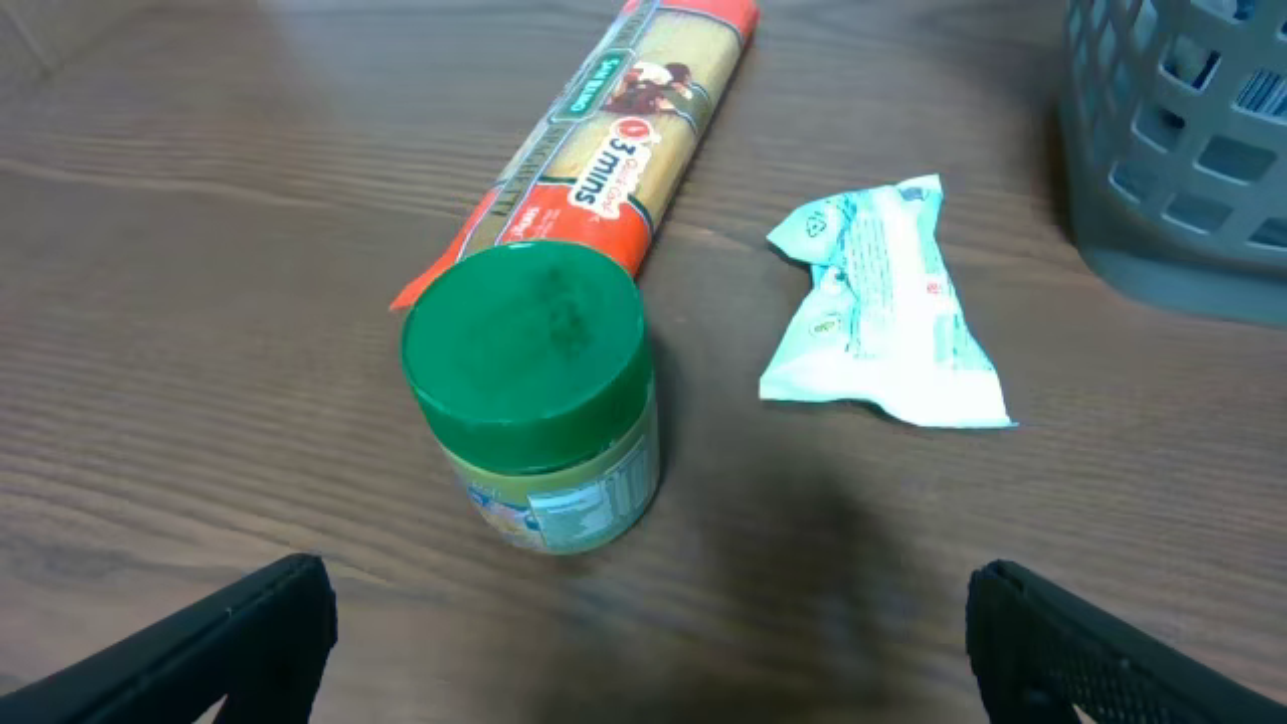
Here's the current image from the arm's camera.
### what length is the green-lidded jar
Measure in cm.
9.7

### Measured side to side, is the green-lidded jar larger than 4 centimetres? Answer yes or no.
yes

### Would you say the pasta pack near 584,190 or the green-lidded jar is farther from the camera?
pasta pack

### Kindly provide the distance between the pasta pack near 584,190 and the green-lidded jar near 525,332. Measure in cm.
13.2

